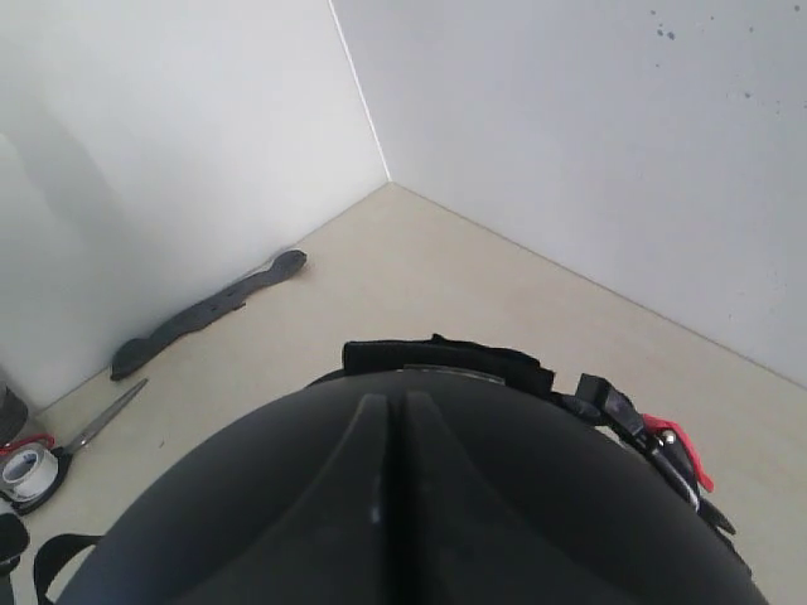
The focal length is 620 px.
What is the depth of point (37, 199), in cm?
69.1
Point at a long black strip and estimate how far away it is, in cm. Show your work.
Position in the image: (208, 315)
Edges: (111, 369), (304, 252)
Size in the image = √((304 − 111)² + (369 − 252)²) = 226 px
Physical size ≈ 28.7 cm
Distance = focal length × physical size ÷ size in the image = 620 × 28.7 ÷ 226 = 78.7 cm
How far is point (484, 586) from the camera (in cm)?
6.2
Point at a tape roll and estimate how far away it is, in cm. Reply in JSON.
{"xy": [27, 469], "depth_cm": 66.4}
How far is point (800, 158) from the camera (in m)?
0.444
